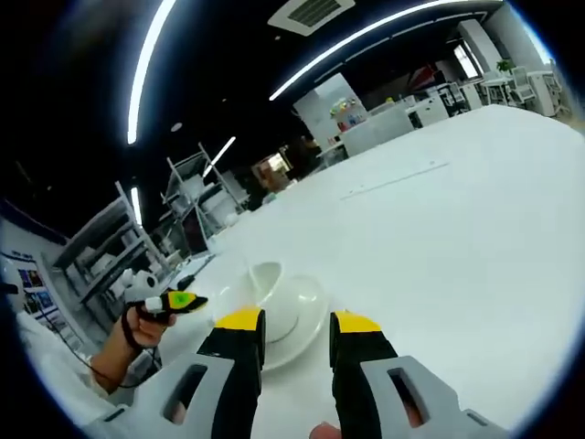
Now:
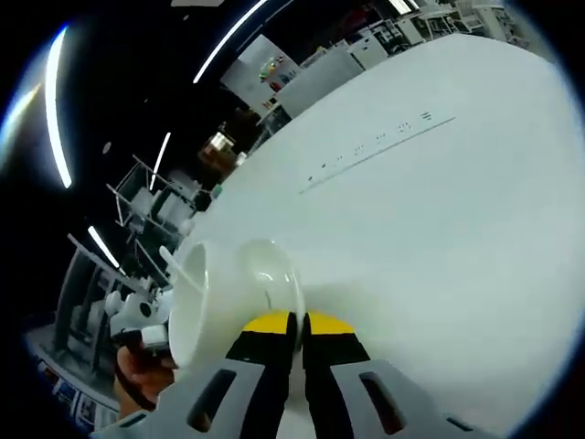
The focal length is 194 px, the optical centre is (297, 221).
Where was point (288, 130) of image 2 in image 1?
[342, 164]
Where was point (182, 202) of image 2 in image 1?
[231, 200]
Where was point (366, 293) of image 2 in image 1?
[366, 236]
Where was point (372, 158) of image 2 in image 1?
[392, 183]
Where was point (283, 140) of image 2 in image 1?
[336, 169]
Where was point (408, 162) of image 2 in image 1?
[410, 185]
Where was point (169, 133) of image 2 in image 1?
[234, 137]
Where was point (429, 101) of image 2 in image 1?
[440, 154]
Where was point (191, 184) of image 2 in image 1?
[239, 191]
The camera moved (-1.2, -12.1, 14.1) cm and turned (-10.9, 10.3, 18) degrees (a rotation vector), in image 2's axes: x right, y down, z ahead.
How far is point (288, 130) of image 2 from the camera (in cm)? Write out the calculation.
In image 1: (342, 164)
Lens distortion: too large to triangulate
Depth ≈ 74.8 cm
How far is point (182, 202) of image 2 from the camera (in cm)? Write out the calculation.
In image 1: (231, 200)
Lens distortion: too large to triangulate
Depth ≈ 231.4 cm
